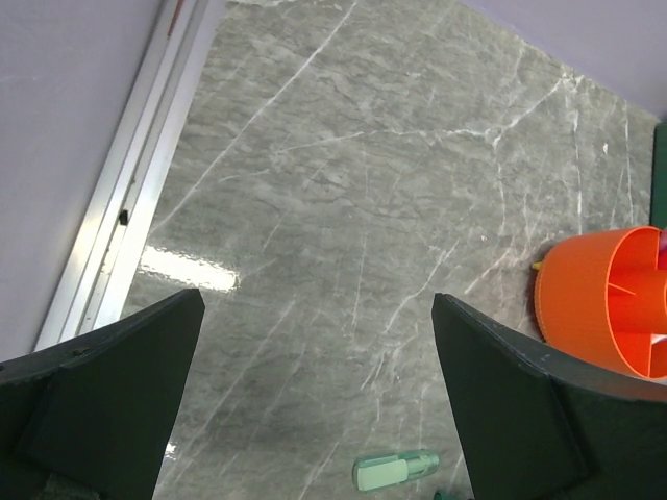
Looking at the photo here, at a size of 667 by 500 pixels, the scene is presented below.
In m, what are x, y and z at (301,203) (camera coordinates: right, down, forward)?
(-0.028, -0.045, 0.374)

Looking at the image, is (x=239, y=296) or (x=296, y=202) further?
(x=296, y=202)

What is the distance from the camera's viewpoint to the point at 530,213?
1.564ft

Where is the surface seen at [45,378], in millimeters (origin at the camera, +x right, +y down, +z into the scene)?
(-50, 22, 70)

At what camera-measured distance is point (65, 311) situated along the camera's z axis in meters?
0.302

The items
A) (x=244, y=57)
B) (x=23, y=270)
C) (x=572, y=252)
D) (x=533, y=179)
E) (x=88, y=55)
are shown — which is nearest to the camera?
(x=23, y=270)

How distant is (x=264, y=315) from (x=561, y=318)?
29.1 cm

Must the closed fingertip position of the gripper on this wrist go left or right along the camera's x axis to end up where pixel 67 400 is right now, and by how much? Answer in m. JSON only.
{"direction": "left", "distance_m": 0.043}

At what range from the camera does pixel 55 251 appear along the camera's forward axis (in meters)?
0.302

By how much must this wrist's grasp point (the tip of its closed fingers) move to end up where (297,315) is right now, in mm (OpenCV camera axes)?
(-25, 37, 211)

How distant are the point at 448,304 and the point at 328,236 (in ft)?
0.830

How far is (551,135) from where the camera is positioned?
0.506 meters

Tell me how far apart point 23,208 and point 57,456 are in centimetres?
29.1

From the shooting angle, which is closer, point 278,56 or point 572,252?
point 278,56

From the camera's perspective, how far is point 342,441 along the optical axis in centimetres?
36.0

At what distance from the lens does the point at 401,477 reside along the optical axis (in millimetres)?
363

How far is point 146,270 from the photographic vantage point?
1.053ft

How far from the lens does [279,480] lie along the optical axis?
33.7 cm

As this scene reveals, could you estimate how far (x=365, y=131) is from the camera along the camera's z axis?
0.409 m

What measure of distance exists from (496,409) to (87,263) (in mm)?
317

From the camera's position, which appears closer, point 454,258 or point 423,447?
point 423,447

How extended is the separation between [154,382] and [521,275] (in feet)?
1.431

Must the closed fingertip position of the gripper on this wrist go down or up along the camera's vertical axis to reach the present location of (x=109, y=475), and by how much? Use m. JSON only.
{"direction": "down", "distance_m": 0.032}

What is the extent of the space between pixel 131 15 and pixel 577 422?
41.8cm

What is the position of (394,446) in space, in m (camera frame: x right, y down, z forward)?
(0.058, 0.180, 0.377)

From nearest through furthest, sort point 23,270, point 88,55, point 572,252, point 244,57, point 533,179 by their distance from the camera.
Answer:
point 23,270, point 88,55, point 244,57, point 572,252, point 533,179

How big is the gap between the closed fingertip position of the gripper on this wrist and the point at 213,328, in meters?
0.210
